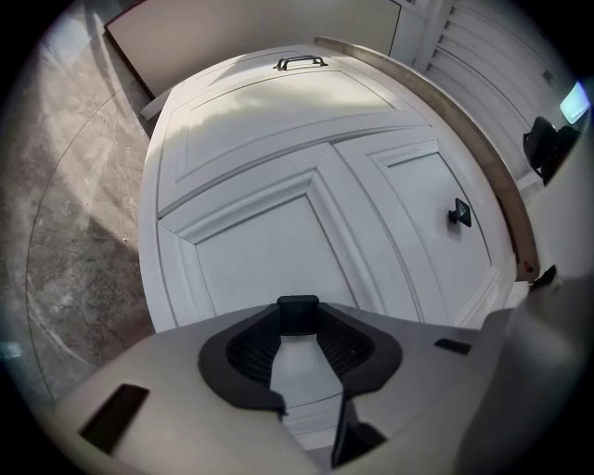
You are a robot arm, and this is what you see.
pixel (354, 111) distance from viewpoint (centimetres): 16.6
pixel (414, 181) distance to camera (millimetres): 139
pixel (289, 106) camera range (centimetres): 17.7
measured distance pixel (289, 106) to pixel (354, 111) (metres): 0.102
